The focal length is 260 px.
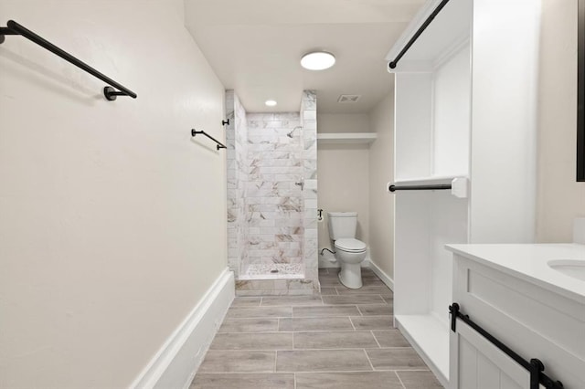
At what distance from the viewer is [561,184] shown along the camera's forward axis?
1101 millimetres

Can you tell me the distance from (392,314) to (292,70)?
2.35 metres

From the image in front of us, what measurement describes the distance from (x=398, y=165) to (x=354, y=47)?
960mm

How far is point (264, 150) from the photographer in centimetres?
357

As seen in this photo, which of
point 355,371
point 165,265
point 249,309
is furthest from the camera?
point 249,309

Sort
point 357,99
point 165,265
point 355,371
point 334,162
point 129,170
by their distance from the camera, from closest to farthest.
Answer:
point 129,170
point 165,265
point 355,371
point 357,99
point 334,162

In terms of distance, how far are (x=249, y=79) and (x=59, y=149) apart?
2.01 m

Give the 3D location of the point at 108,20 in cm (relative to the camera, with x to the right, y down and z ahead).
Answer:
(-66, -63, 94)

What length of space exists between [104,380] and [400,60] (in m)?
2.48

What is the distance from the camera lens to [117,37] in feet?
3.26

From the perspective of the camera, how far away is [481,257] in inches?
33.2

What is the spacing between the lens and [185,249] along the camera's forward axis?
162 centimetres

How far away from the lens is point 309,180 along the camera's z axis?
285cm

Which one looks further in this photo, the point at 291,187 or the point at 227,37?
the point at 291,187

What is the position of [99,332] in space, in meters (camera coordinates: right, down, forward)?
(-0.65, 0.46, 0.87)

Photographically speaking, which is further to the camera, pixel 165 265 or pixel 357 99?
pixel 357 99

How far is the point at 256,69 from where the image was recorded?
7.48ft

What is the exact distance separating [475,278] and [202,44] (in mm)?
2125

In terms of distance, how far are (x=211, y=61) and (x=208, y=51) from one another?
15 centimetres

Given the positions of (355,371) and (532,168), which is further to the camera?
(355,371)

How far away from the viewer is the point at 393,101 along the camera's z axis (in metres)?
2.79

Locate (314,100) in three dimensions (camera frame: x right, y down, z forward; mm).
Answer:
(246, -1028, 2857)

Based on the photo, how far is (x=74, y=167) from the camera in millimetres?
783
